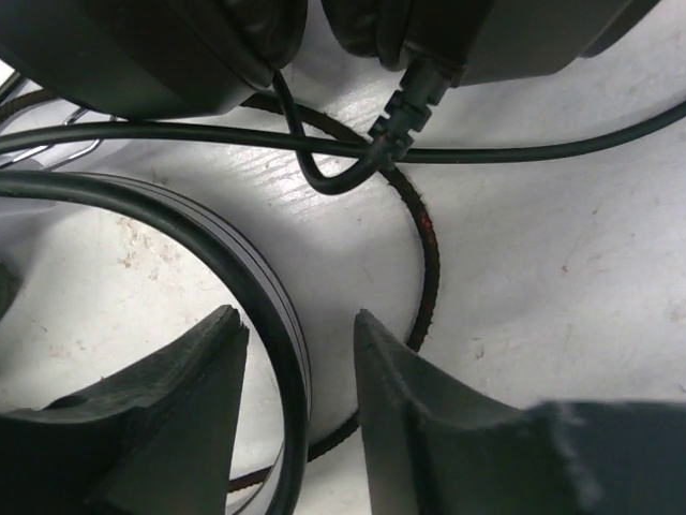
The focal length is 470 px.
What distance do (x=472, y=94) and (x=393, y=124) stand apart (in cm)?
6.3

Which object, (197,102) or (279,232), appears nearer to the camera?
(197,102)

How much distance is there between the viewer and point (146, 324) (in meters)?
0.17

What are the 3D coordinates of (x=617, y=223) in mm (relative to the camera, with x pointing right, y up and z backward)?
(77, 9, -135)

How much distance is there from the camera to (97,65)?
75 mm

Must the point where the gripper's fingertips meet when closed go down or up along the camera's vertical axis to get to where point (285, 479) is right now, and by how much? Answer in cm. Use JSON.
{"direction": "down", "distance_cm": 4.5}

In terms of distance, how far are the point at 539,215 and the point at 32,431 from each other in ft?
0.43

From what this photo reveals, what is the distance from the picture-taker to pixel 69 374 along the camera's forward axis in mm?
180

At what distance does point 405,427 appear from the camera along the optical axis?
0.06 meters

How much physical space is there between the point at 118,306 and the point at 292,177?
84mm

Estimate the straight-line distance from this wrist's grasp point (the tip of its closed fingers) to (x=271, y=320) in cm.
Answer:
2.6

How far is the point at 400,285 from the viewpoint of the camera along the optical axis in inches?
5.89

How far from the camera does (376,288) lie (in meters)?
0.15

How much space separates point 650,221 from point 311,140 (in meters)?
0.10

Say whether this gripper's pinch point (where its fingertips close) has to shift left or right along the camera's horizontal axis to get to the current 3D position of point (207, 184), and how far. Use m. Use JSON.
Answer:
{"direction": "left", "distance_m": 0.030}

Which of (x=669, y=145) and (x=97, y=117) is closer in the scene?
(x=669, y=145)

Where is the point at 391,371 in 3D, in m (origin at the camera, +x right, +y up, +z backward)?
(0.009, -0.022, -0.091)

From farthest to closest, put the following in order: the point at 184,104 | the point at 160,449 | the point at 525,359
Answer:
1. the point at 525,359
2. the point at 184,104
3. the point at 160,449

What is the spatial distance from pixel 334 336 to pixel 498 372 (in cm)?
5.4

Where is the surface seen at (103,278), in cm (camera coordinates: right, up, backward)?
(-9.0, -0.8, -16.7)

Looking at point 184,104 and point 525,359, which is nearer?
point 184,104

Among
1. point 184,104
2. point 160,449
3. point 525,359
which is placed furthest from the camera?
point 525,359

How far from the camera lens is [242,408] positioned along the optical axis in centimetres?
17.0

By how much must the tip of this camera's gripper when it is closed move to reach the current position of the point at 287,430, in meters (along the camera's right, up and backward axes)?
(0.000, -0.030, 0.020)

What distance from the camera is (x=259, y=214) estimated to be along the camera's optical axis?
5.97 inches

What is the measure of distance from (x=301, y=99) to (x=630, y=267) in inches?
4.24

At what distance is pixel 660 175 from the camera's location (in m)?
0.13
